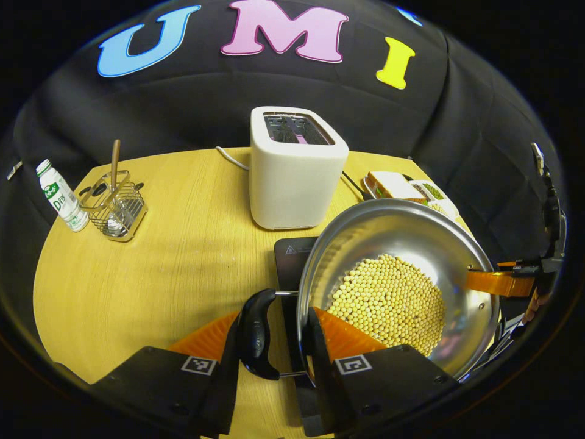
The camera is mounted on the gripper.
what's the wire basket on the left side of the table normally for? It's normally used for holding small items such as utensils.
Distance of the steel pot at pixel x=422, y=244 from the lens? I need it in centimetres. No need to be exact. Leave out the unit. 23
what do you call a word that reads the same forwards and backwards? a palindrome
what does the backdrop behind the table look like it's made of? It looks like black fabric.
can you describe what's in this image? A wide-angle gripper view of a wood-look table with a metal pan of small yellowish beans, a boxy white appliance, a wire basket and a white bottle, with colorful letters on a black backdrop behind.
For this image, determine the depth of the spot at pixel x=293, y=255. I need it in centimetres. No need to be exact. Leave out the unit. 23
Guess how far the white toaster at pixel x=295, y=167 is from the lens. I need it in centimetres. No need to be exact. Leave out the unit. 21
